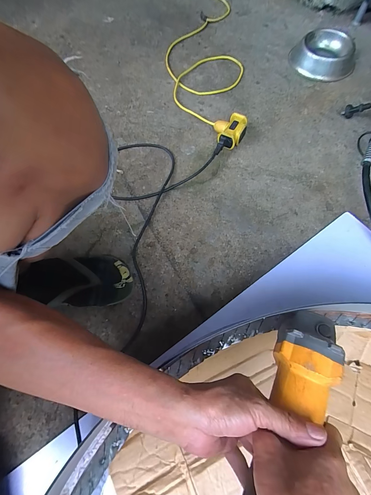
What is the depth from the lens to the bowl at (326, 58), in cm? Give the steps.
Edge pixels: (288, 54), (355, 54)
Physical size parallel to the image plane ≈ 21.3 cm
Size in pixels = 355 - 288 = 67 px
Focal length ≈ 230 px
Depth = focal length * physical size / size in pixels = 230 * 21.3 / 67 = 73.1 cm
